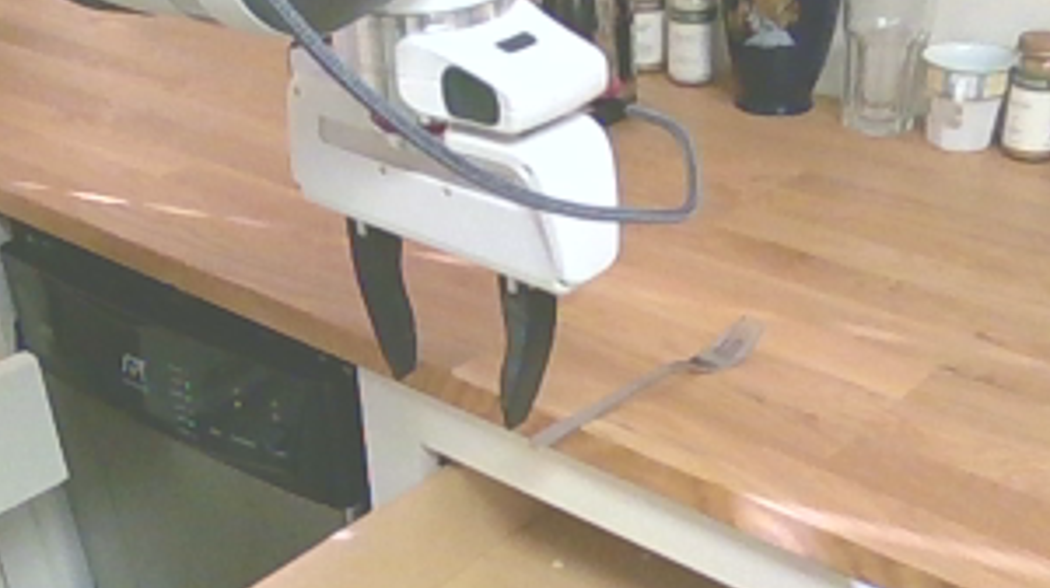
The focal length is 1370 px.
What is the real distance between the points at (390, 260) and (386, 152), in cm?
7.0
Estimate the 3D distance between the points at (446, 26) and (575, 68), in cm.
6.0
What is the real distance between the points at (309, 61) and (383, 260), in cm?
10.9
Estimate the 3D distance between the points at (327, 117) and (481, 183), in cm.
10.8
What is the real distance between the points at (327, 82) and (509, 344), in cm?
15.9
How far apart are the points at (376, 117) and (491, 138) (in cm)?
7.4
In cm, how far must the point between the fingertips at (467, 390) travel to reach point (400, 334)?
4.8
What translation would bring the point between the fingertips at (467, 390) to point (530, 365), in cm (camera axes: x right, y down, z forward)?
3.5, -1.1, -5.3
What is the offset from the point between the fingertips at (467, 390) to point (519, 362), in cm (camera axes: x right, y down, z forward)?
3.0, -1.2, -5.9
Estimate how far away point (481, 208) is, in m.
0.648
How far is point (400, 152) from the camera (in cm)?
67.3
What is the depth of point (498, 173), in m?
0.633
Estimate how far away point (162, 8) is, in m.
0.558
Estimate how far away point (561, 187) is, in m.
0.604
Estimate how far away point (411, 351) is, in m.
0.767
